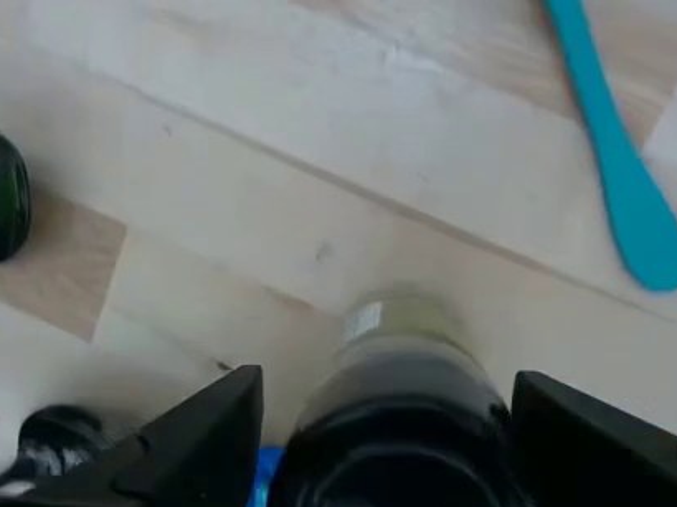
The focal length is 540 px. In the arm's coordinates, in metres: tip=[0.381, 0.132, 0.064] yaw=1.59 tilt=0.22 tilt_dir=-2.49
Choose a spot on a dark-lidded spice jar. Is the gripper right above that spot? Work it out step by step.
Dark-lidded spice jar: at (398, 481)
Spot straight below the gripper: (393, 392)
Gap right in the image ≈ 0.002 m
Gap up in the image ≈ -0.003 m
Image right, in the arm's axes = (cos(yaw), sin(yaw)) = (cos(1.59), sin(1.59)) = (-0.019, 1.000)
Image up, in the arm's axes = (-sin(yaw), cos(yaw)) = (-1.000, -0.019)
Move = gap right × image right + gap up × image up = 0.002 × (-0.019, 1.000) + (-0.003) × (-1.000, -0.019) = (0.003, 0.002) m
Goal = tip + move = (0.381, 0.132) + (0.003, 0.002) = (0.384, 0.134) m
Distance to move = √(0.003² + 0.002²) = 0.004 m
Lined up (within 0.02 m)? 0.004 < 0.02, so yes
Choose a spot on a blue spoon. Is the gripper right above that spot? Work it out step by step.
Blue spoon: at (616, 151)
Spot straight below the gripper: (393, 392)
Gap right in the image ≈ 0.064 m
Gap up in the image ≈ 0.054 m
Image right, in the arm's axes = (cos(yaw), sin(yaw)) = (cos(1.59), sin(1.59)) = (-0.019, 1.000)
Image up, in the arm's axes = (-sin(yaw), cos(yaw)) = (-1.000, -0.019)
Move = gap right × image right + gap up × image up = 0.064 × (-0.019, 1.000) + 0.054 × (-1.000, -0.019) = (-0.055, 0.063) m
Goal = tip + move = (0.381, 0.132) + (-0.055, 0.063) = (0.326, 0.195) m
Distance to move = √((-0.055)² + 0.063²) = 0.084 m
Lined up (within 0.02 m)? 0.084 ≥ 0.02, so no
